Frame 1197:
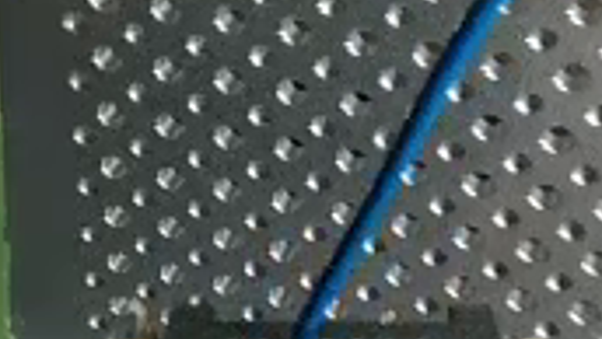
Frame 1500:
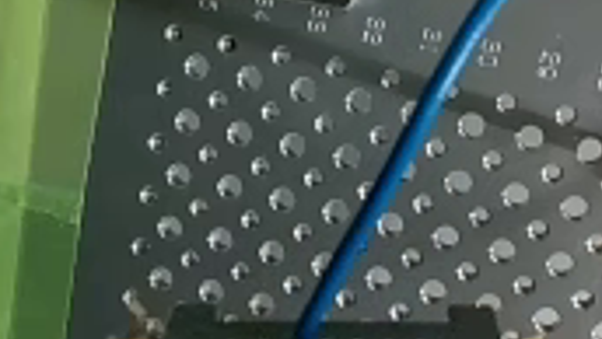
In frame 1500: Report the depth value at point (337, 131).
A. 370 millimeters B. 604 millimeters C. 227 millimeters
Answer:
A. 370 millimeters
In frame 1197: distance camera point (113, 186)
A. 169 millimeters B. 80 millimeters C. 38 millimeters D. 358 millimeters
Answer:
D. 358 millimeters
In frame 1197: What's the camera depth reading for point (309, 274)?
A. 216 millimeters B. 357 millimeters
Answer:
B. 357 millimeters
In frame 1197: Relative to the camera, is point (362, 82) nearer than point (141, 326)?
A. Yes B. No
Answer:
A. Yes
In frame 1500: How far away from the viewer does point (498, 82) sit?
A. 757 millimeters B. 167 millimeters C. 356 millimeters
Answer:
C. 356 millimeters
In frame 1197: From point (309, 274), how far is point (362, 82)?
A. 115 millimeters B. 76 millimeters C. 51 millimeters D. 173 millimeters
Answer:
B. 76 millimeters
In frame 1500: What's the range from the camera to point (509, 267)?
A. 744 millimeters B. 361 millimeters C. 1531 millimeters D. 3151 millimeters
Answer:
B. 361 millimeters
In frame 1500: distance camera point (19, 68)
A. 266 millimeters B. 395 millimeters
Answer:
B. 395 millimeters
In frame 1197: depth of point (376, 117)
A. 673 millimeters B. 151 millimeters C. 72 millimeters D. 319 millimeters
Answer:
D. 319 millimeters
